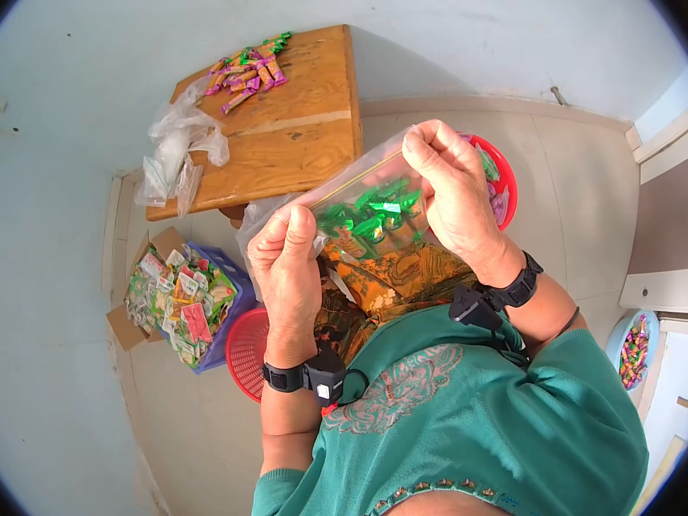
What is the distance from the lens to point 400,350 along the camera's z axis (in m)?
0.34

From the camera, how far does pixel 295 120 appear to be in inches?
19.30

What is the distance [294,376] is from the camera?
269 millimetres

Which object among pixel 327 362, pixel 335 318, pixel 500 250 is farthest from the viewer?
pixel 335 318

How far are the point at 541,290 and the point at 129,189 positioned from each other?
1.90 metres

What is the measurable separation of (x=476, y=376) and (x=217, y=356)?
911 millimetres

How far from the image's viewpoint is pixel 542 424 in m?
0.12

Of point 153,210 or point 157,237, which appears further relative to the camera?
point 157,237

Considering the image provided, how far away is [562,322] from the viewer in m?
0.23

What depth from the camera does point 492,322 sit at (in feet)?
0.84

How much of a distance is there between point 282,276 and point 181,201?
1.490ft

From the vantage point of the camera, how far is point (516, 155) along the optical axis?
852mm

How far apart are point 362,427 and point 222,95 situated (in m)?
0.77

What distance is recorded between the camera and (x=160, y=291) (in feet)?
2.58

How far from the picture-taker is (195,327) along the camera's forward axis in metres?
0.77

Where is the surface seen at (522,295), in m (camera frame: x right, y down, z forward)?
(0.184, 0.040, 0.226)

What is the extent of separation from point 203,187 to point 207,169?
0.05 meters

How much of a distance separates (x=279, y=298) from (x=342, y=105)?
42.7 centimetres

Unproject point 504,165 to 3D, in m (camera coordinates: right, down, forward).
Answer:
(0.524, -0.294, 0.701)

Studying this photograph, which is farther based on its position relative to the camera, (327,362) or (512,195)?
(512,195)

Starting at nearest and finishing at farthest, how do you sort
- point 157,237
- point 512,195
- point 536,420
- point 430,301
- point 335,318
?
point 536,420, point 430,301, point 335,318, point 512,195, point 157,237

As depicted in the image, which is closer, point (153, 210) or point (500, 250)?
point (500, 250)

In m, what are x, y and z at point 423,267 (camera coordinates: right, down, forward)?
(0.131, 0.015, 0.422)
